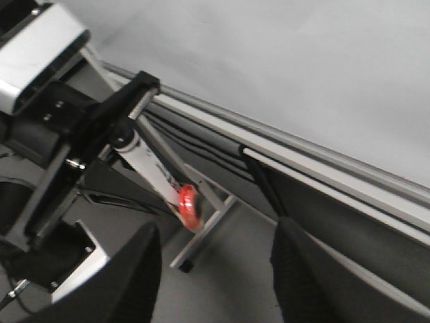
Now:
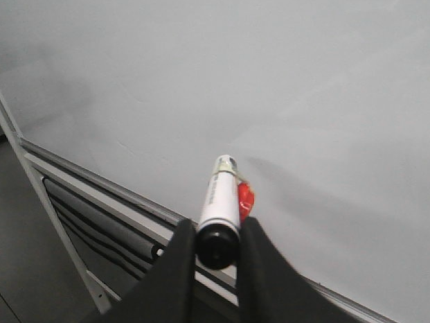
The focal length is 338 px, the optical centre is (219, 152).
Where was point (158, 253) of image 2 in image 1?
[244, 151]
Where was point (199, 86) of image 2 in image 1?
[261, 2]
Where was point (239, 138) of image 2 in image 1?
[310, 50]
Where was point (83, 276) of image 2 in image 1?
[183, 168]
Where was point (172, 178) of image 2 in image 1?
[247, 90]
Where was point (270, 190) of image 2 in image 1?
[347, 97]
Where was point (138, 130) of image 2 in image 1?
[206, 49]
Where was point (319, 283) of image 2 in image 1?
[402, 175]
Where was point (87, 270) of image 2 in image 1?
[185, 163]
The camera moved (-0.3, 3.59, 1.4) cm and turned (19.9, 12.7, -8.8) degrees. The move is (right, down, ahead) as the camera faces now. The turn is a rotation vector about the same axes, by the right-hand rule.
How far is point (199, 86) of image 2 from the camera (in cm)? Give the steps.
Match in image 1: (261, 2)
Lens distortion: small
Without the rotation = (261, 2) rotated by (-19.9, -12.7, 8.8) degrees = (197, 131)
Shift in y = 131 − 86 = 45 px
Pixels from centre = 131 − 152 = -21 px
Depth = (focal length × move down − pixels from centre × move ahead) ÷ shift = (338 × 3.59 − (-21) × 1.4) ÷ 45 = (1213.42 − (-29.4)) ÷ 45 = 1242.82 ÷ 45 = 27.6 cm
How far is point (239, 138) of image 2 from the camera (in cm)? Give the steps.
Match in image 1: (310, 50)
Lens distortion: small
Without the rotation = (310, 50) rotated by (-19.9, -12.7, 8.8) degrees = (235, 180)
Shift in y = 180 − 138 = 42 px
Pixels from centre = 180 − 152 = 28 px
Depth = (focal length × move down − pixels from centre × move ahead) ÷ shift = (338 × 3.59 − 28 × 1.4) ÷ 42 = (1213.42 − 39.2) ÷ 42 = 1174.22 ÷ 42 = 28.0 cm
